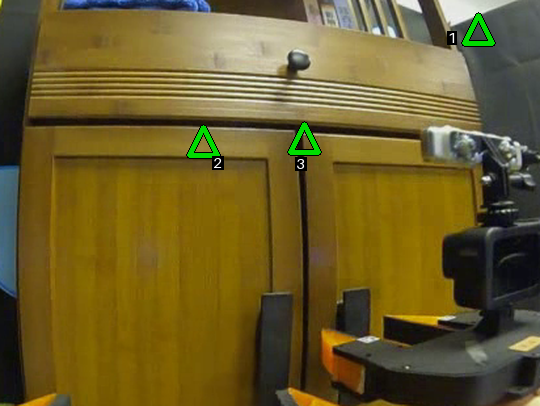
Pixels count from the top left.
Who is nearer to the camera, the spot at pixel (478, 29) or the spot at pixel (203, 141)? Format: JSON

{"answer": "spot at pixel (203, 141)"}

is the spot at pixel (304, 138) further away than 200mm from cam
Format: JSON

{"answer": true}

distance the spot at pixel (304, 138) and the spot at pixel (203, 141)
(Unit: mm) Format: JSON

{"answer_mm": 110}

